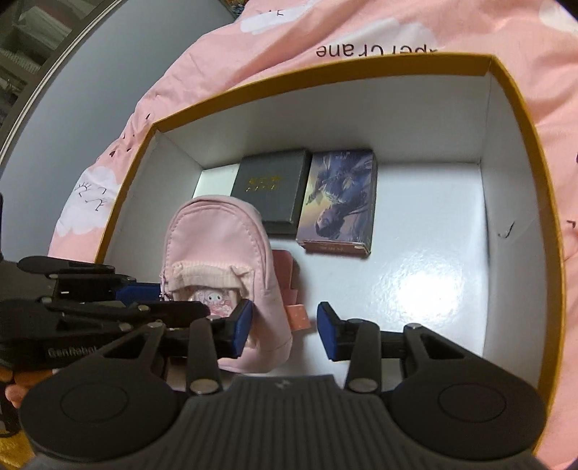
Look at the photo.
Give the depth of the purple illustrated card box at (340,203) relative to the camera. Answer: 8.2 inches, roughly.
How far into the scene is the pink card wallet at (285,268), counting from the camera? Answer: Its depth is about 7.3 inches.
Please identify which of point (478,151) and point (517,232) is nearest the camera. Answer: Point (517,232), I think.
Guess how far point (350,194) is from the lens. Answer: It's about 8.1 inches away.
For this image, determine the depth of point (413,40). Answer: Roughly 8.6 inches from the viewpoint.
